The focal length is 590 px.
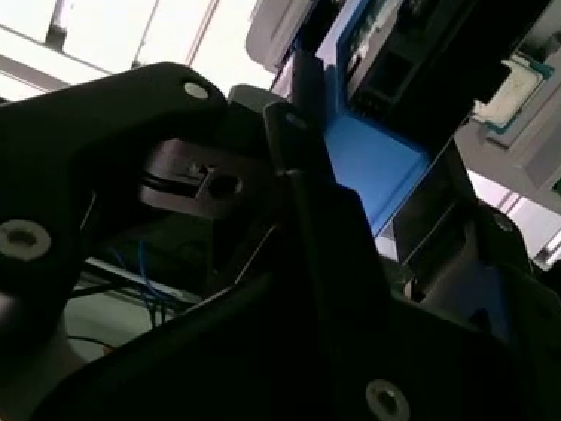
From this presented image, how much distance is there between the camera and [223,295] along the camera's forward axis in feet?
0.26

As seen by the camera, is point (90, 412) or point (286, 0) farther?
point (286, 0)

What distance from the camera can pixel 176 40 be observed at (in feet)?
0.88

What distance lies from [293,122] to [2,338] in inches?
2.47

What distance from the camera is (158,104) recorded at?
0.318 ft

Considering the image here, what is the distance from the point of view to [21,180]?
0.244 feet

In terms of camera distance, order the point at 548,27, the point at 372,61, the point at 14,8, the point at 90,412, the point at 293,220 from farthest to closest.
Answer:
the point at 14,8
the point at 548,27
the point at 372,61
the point at 293,220
the point at 90,412

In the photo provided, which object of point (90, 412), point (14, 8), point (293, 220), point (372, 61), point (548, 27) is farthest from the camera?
point (14, 8)

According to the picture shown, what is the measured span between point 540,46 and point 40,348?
0.25 meters

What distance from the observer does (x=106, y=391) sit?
6.2 centimetres

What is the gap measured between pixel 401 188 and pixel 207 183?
0.04 meters

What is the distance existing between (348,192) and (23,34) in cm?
23.3

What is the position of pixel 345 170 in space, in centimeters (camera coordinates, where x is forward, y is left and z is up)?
(12.3, -1.4, 0.9)

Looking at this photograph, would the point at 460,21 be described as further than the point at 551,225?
No

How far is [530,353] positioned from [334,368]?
0.105 ft

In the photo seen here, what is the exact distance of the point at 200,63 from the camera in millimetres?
273

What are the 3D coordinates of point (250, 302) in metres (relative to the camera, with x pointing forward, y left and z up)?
(0.079, 0.004, -0.012)

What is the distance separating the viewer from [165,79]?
0.10 m

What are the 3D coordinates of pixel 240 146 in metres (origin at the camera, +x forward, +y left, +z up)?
(0.106, 0.007, 0.012)

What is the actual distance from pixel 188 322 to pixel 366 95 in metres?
0.06

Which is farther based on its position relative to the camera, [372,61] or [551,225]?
[551,225]

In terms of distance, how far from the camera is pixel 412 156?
0.391 ft

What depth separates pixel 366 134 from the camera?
118mm
